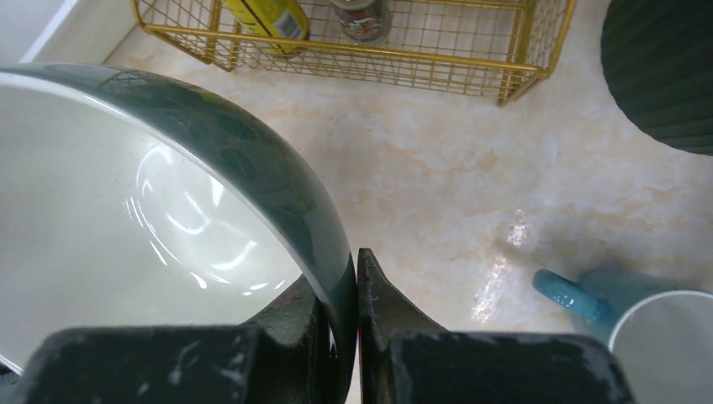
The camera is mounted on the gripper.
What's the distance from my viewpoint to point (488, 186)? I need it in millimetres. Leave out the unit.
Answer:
316
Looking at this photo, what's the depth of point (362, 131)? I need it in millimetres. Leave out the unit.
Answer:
332
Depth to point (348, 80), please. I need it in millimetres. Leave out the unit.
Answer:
332
